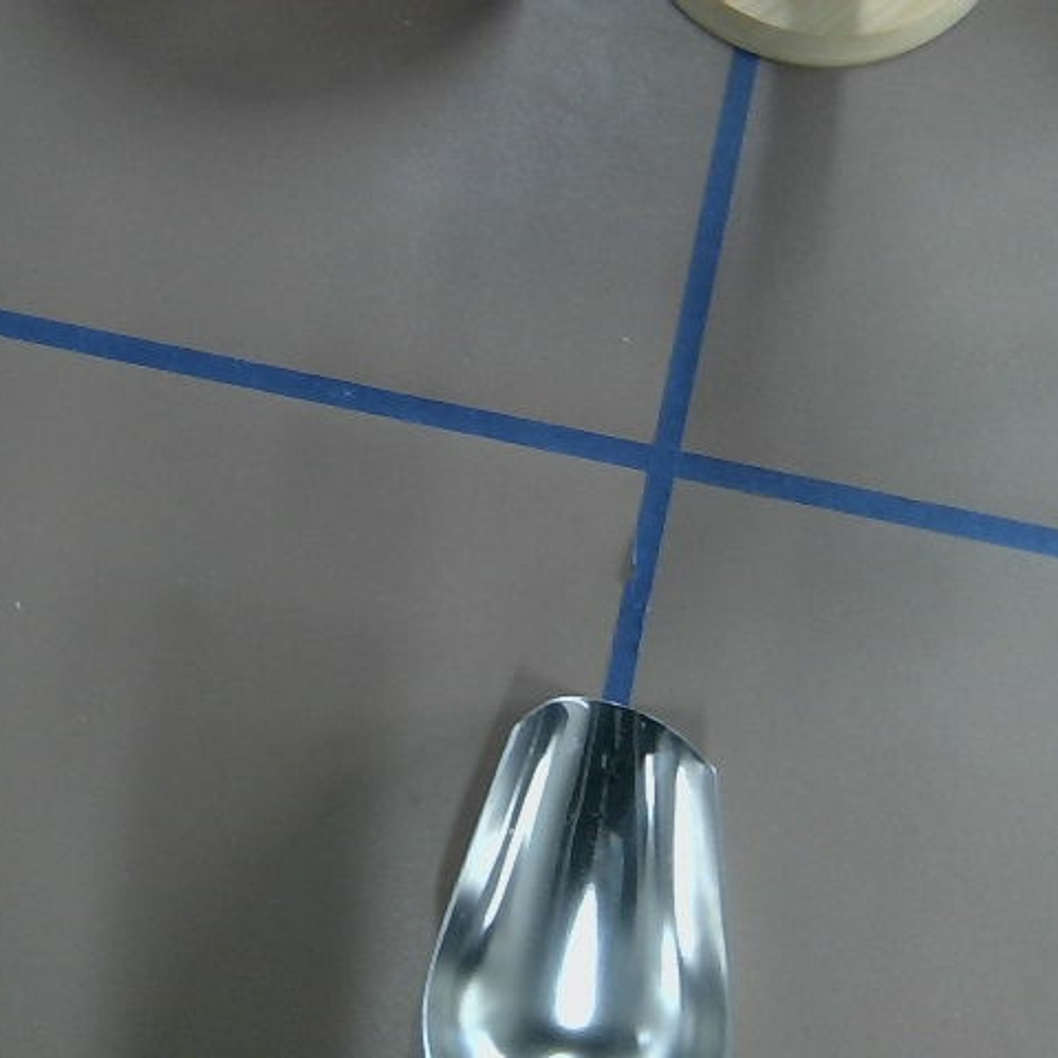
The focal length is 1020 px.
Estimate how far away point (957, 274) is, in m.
0.372
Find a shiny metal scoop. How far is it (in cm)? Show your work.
Position in the image: (580, 946)
Edge pixels: (459, 878), (719, 878)
Span in the image = 719 − 459 = 260 px
Real span ≈ 8.7 cm
Depth = focal length × real span ÷ span in the image = 1020 × 8.7 ÷ 260 = 34.1 cm
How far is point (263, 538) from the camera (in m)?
0.372
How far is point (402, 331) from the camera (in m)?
0.376
